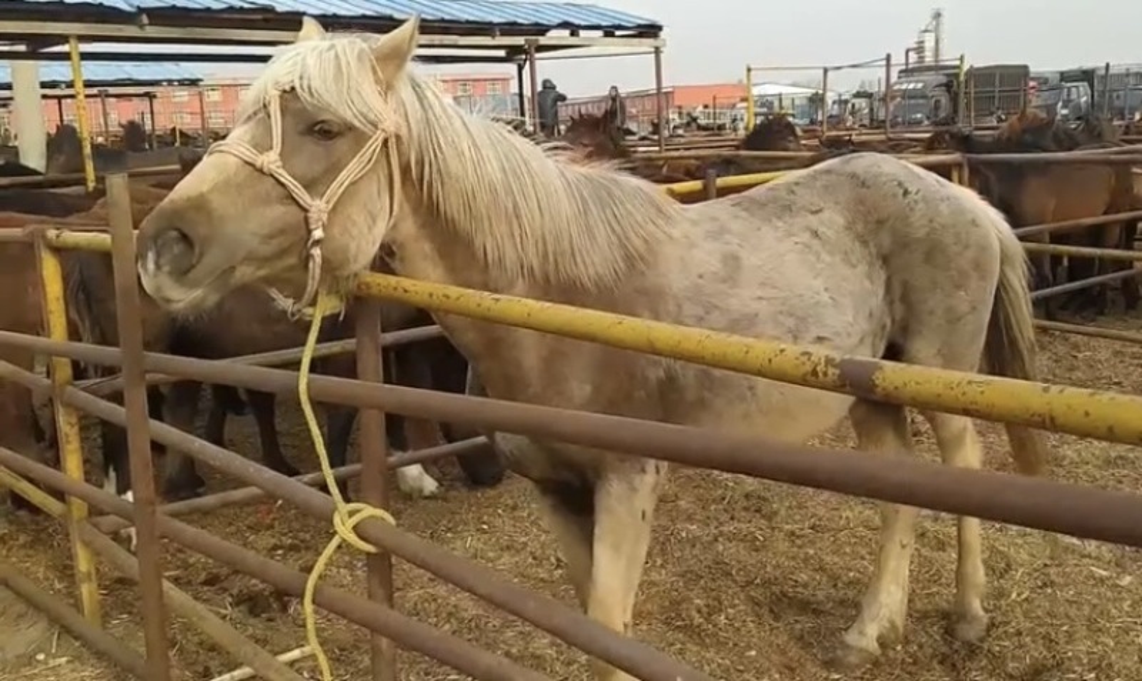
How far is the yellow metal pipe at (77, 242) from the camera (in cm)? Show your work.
Opposite edges: (45, 238), (111, 242)
Physical span ≈ 18.2 cm
Apparent span = √((111 − 45)² + (242 − 238)²) = 66 px
Focal length ≈ 1080 px
Depth = focal length × physical span ÷ apparent span = 1080 × 18.2 ÷ 66 = 297.8 cm
